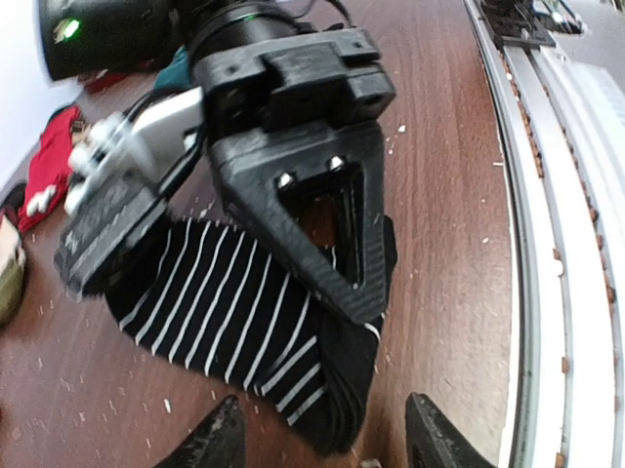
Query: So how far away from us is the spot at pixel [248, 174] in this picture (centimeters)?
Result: 11
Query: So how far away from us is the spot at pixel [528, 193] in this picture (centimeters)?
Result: 16
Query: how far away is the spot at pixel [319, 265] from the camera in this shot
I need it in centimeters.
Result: 12
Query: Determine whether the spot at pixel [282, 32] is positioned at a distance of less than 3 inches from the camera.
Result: nope
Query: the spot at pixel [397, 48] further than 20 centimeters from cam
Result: yep
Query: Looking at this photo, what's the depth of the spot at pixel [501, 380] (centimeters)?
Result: 12
